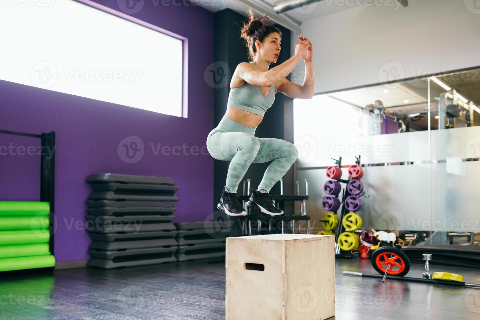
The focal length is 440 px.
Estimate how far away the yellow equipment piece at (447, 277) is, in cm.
350.6
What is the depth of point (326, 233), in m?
6.215
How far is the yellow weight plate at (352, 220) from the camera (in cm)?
586.3
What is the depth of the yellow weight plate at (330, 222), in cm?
625.8
